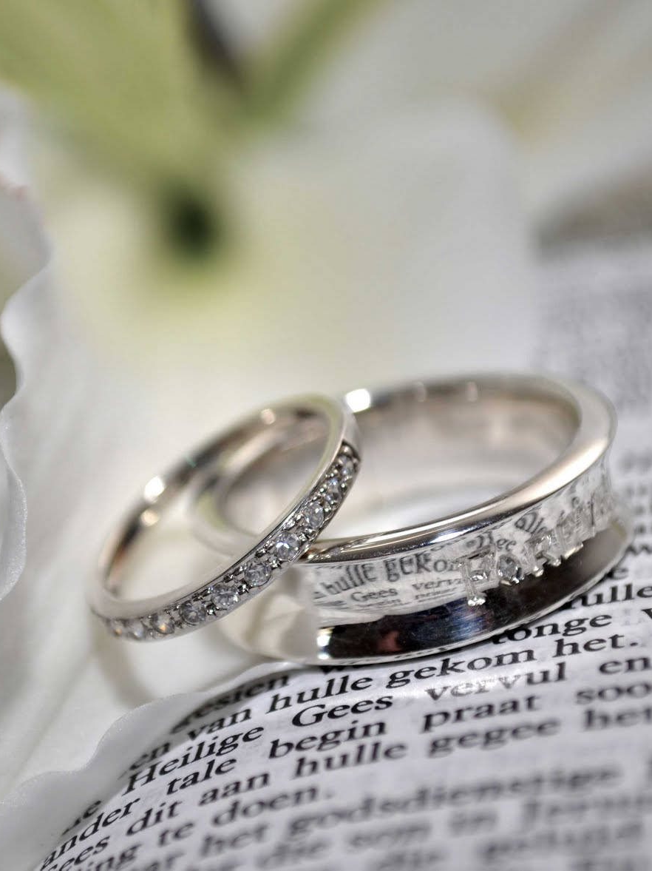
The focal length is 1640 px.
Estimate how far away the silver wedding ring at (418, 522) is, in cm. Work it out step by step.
Opposite edges: (196, 533), (609, 460)
Actual size ≈ 2.6 cm
Size in the image = √((609 - 196)² + (533 - 460)²) = 419 px
Distance = focal length × actual size / size in the image = 1640 × 2.6 / 419 = 10.2 cm
